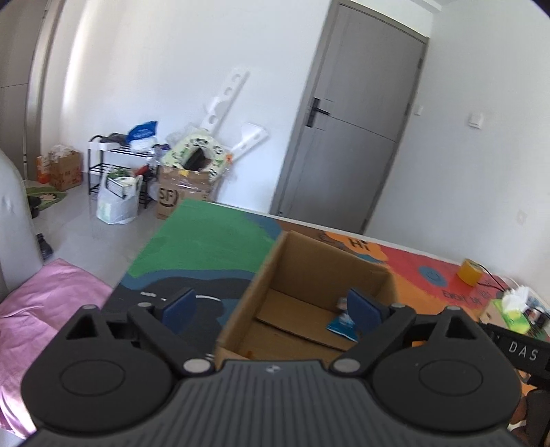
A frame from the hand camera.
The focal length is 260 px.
Q1. How far away from the viewer does the cardboard box @ (302, 261) sit? [meters]
A1. Roughly 0.334 m.

Q2. Given the desk @ (206, 237) and the blue snack packet @ (340, 323), return the one farther from the camera.
A2. The desk.

Q3. what's the real distance the surface at (396, 346) to the blue snack packet @ (340, 323)
[meters]
A3. Roughly 0.260 m.

Q4. How much farther from the camera is the surface at (331, 162) than the surface at (396, 346)? [meters]
A4. Roughly 1.847 m.

